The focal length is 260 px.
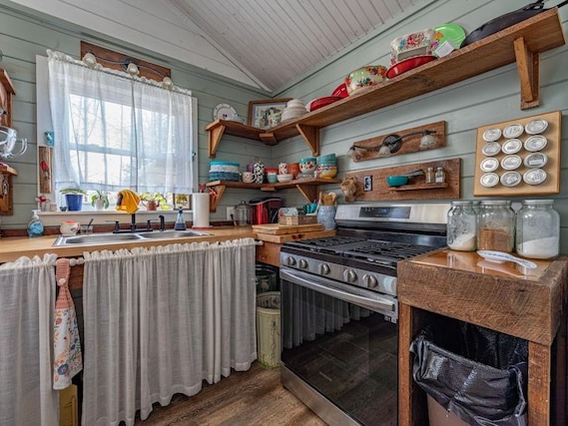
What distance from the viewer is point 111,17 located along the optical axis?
73.4 inches

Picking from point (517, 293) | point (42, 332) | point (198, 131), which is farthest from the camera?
point (198, 131)

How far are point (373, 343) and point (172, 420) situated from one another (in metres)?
1.13

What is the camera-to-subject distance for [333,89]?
2164 mm

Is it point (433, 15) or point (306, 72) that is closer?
point (433, 15)

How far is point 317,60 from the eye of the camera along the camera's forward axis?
224cm

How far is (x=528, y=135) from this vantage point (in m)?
1.22

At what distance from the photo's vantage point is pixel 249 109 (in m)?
2.58

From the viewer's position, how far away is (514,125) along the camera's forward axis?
127 centimetres

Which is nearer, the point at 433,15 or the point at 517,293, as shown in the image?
the point at 517,293

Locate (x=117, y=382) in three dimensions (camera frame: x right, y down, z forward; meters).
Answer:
(-0.83, 0.84, 1.26)

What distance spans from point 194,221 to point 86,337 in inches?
44.9

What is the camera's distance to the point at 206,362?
161cm

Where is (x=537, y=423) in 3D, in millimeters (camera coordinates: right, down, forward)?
(692, 578, 767)

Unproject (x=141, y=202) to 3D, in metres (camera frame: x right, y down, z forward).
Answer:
(-1.15, -0.09, 2.06)

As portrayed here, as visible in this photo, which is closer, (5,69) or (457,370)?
(457,370)

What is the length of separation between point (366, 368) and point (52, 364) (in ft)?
4.54

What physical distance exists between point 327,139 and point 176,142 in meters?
1.26

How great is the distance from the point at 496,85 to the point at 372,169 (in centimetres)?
75

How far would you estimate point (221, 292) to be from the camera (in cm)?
164

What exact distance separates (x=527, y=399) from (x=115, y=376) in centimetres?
162

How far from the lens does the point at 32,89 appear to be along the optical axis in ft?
5.21

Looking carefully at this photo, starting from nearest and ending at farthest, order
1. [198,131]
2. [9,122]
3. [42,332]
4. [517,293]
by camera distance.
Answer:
[517,293]
[42,332]
[9,122]
[198,131]
